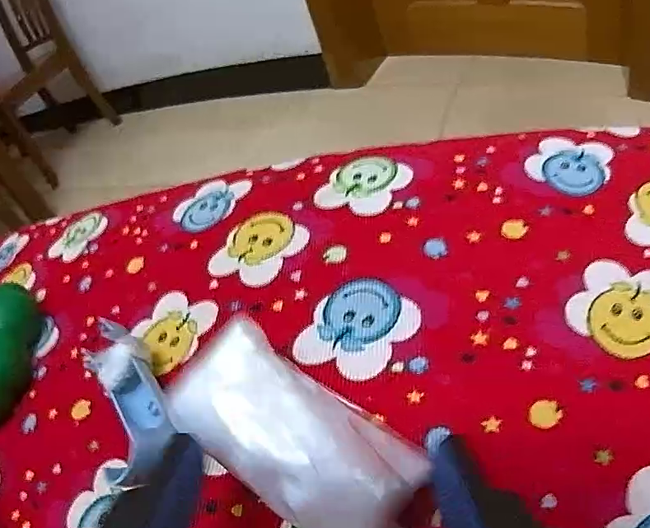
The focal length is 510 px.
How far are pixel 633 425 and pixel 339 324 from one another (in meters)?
0.096

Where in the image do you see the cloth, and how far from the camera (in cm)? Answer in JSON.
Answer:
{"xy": [622, 450], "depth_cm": 10.9}

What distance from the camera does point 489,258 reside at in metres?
0.168

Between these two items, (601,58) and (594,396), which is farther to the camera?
(601,58)

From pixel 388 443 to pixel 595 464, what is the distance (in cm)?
5.6

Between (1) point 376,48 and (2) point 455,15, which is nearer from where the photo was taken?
(2) point 455,15

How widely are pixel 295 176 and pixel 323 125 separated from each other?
1.226 meters

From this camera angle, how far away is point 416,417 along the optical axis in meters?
0.135

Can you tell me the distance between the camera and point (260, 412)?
117 mm

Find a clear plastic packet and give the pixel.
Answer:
[301,442]

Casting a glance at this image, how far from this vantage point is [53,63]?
1602 mm

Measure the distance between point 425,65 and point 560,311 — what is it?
1522 mm

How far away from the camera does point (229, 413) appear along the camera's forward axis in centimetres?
11.8

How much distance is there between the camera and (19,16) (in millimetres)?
1597

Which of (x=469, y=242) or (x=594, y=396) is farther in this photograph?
(x=469, y=242)

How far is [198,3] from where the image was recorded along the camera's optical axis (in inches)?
57.38

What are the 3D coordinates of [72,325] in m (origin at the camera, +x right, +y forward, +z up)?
(-0.113, 0.208, -0.026)

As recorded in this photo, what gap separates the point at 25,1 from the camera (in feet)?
5.012

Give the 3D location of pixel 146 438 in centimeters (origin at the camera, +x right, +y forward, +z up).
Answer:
(-5.4, 13.9, -5.1)
